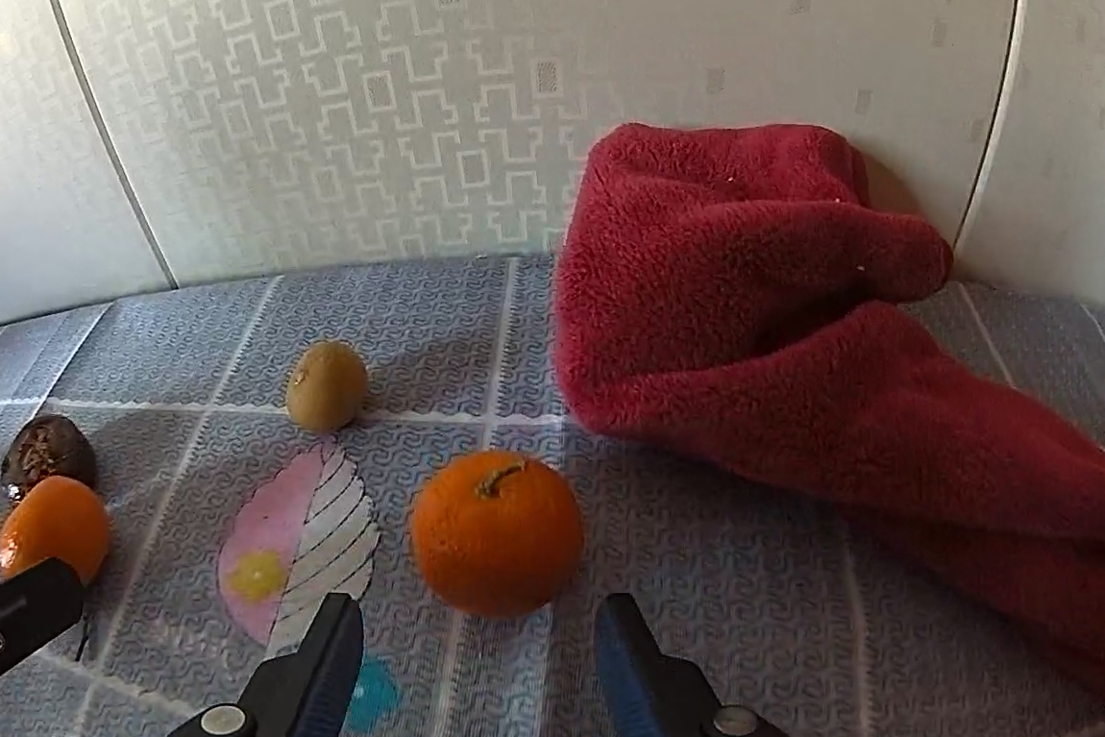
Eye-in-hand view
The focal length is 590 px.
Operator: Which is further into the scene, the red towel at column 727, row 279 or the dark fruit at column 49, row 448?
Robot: dark fruit
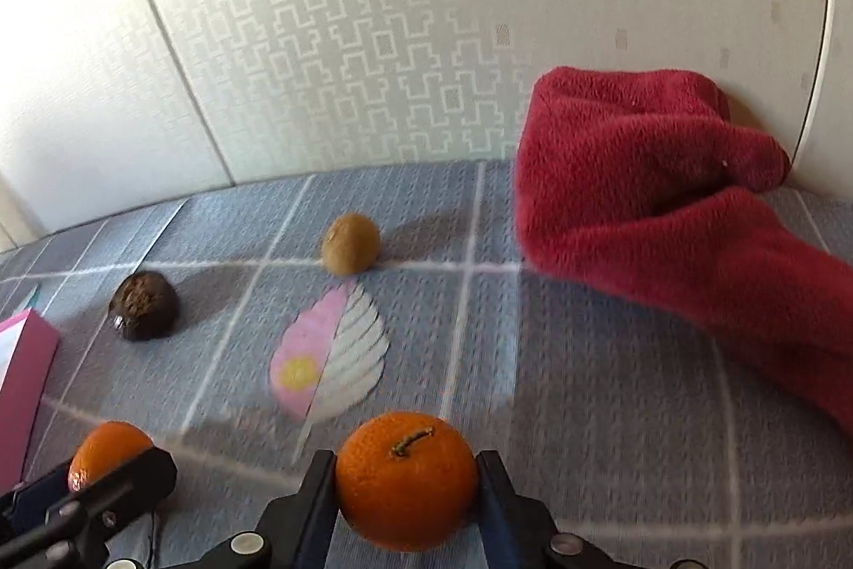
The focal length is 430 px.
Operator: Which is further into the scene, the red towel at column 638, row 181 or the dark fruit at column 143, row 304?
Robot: dark fruit
